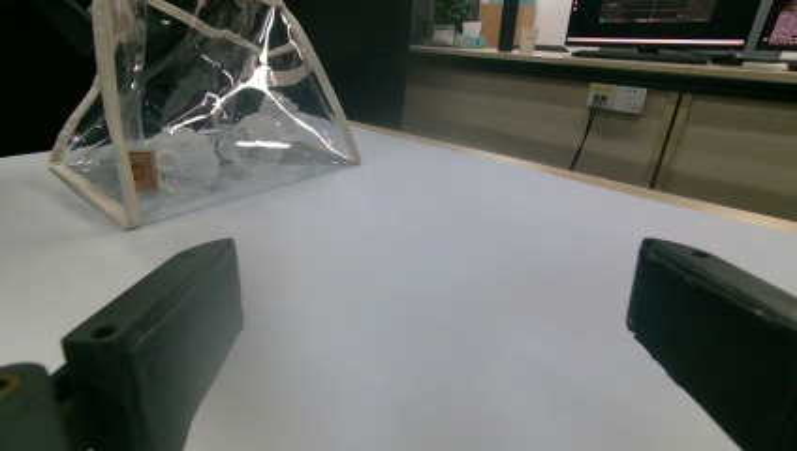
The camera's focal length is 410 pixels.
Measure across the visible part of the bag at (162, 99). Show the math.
Actual size ≈ 25.6 cm
Opposite edges: (63, 128), (316, 56)
Apparent size = √((316 - 63)² + (128 - 56)²) = 263 px
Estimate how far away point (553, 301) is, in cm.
24.8
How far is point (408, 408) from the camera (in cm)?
17.6
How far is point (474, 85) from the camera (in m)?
1.724
